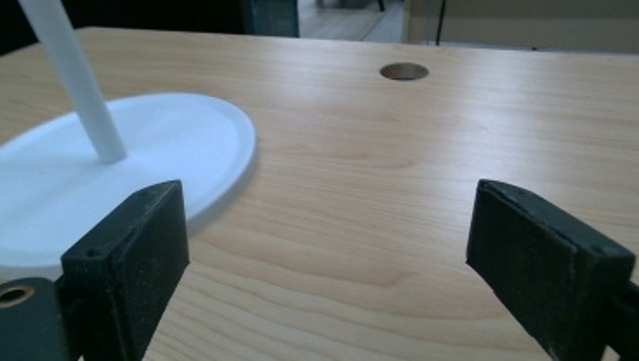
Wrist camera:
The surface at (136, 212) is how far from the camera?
79 millimeters
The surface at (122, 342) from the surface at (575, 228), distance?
89 millimeters
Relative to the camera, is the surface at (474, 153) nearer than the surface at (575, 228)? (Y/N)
N
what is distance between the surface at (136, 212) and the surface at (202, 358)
106 millimeters
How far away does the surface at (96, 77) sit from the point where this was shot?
431 millimeters
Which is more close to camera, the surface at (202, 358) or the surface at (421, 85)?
The surface at (202, 358)
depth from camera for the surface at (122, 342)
67 millimeters
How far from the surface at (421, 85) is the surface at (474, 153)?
118 millimeters
